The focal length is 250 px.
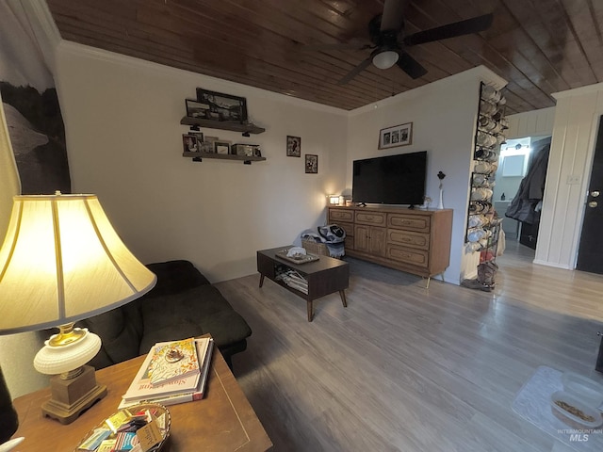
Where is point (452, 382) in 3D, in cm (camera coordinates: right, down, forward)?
(90, 93, 147)

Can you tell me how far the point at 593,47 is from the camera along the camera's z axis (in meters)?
2.16

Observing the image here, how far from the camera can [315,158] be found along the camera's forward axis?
12.3 feet

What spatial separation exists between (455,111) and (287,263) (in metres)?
2.51

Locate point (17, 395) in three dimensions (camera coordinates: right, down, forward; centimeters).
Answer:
(-90, 54, 79)

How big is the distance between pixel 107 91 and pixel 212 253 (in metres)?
1.86

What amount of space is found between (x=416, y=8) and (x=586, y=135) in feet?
10.4

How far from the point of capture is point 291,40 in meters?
2.09

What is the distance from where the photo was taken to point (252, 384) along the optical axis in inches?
58.2

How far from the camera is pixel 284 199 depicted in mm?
3502

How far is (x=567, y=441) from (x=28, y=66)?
316 centimetres

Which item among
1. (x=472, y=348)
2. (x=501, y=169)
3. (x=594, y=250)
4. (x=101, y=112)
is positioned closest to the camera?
(x=472, y=348)

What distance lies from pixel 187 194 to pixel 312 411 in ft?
7.82

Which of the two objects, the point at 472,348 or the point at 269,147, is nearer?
the point at 472,348

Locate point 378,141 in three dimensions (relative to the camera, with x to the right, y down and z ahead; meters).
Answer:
(1.13, -1.24, 3.64)

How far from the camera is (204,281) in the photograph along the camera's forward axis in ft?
7.29

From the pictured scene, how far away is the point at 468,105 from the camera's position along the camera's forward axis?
267 centimetres

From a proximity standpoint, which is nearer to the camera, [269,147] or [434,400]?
[434,400]

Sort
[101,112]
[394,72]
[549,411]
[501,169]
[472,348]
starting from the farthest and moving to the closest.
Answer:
1. [501,169]
2. [394,72]
3. [101,112]
4. [472,348]
5. [549,411]

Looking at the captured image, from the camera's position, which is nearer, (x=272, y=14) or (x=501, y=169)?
(x=272, y=14)

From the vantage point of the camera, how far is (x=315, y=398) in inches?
54.1

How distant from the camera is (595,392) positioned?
4.56 feet

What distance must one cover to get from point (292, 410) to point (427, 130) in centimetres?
319
